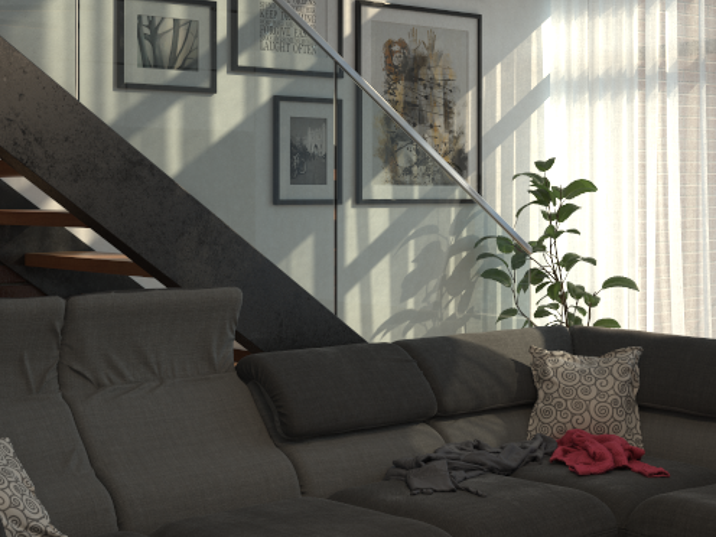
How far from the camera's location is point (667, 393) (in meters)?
4.58

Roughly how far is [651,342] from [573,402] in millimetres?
427

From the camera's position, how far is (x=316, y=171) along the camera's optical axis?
452 centimetres

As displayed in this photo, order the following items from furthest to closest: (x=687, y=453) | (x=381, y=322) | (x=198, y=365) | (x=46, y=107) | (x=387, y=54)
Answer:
1. (x=387, y=54)
2. (x=381, y=322)
3. (x=687, y=453)
4. (x=198, y=365)
5. (x=46, y=107)

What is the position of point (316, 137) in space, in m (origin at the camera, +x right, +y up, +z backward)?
(-0.15, 0.46, -4.51)

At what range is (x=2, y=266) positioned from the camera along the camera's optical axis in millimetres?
4970

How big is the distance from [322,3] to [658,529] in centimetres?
315

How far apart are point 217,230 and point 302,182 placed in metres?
0.43

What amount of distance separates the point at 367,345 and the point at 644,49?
3023 mm

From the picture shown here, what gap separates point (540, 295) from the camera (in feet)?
23.4

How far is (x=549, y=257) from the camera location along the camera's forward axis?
7.17 m

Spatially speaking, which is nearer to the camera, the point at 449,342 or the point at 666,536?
the point at 666,536

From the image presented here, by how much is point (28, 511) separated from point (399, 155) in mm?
2140

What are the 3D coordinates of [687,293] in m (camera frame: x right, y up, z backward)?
(1.62, -0.12, -6.50)

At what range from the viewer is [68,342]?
3.71m

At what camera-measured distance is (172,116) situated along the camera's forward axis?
4099mm

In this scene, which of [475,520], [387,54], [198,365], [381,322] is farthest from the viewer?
[387,54]

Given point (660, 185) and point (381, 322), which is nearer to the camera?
point (381, 322)

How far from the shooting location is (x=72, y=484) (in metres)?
3.46

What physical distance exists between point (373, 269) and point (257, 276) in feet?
1.86

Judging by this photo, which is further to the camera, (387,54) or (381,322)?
(387,54)

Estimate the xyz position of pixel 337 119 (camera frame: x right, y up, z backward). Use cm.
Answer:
(-8, 54, -457)

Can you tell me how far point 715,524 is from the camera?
3639 mm
